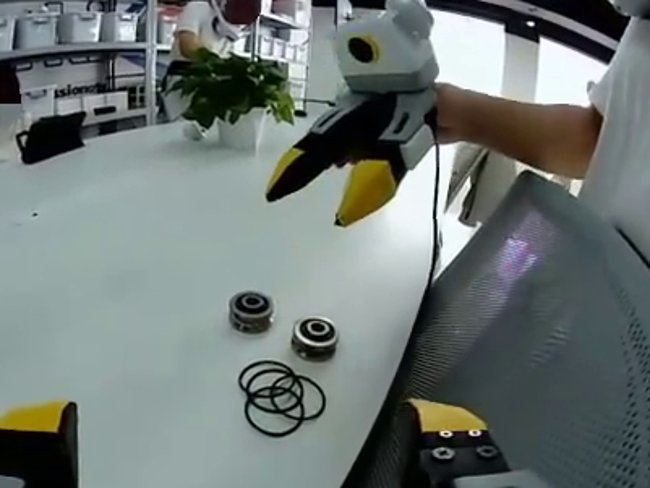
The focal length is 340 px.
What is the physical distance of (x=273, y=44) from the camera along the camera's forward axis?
388.3 cm

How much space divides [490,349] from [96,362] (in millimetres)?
323

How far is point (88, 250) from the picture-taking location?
36.9cm

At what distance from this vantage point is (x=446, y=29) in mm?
4767

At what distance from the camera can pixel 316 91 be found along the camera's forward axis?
5.62 metres

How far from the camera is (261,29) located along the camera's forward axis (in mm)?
3940

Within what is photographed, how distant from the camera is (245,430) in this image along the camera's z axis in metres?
0.21

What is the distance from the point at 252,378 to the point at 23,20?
7.832ft

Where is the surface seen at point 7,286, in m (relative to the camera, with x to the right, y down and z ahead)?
(-0.363, 0.049, 0.269)

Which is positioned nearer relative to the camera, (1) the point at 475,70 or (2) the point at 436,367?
(2) the point at 436,367

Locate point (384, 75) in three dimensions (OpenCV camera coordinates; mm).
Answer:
(53, -131, 246)

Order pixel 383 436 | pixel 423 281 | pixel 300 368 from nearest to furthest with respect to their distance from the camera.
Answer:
pixel 383 436
pixel 300 368
pixel 423 281

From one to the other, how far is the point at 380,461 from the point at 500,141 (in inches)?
12.34

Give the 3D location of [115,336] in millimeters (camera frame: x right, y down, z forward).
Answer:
(-185, 85, 259)

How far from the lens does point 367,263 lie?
452 millimetres

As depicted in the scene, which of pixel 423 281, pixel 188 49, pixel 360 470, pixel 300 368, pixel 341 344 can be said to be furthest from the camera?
pixel 188 49

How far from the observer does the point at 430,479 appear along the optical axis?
0.07 m

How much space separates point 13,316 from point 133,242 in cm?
19.8

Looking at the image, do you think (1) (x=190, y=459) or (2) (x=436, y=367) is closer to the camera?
(1) (x=190, y=459)

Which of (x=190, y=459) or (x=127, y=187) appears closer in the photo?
(x=190, y=459)

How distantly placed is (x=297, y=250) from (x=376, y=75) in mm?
262

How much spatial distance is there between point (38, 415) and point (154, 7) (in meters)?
2.92

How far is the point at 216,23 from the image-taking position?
138.8 cm
